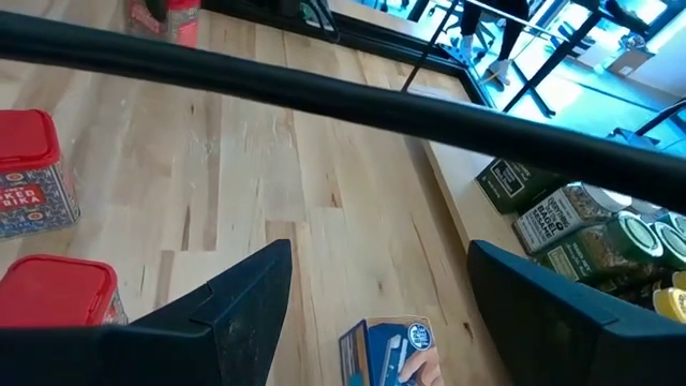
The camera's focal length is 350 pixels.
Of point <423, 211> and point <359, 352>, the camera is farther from point <423, 211>.
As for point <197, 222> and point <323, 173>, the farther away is point <323, 173>.
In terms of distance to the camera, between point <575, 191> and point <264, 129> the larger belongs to point <264, 129>.
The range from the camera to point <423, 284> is 36.6 cm.
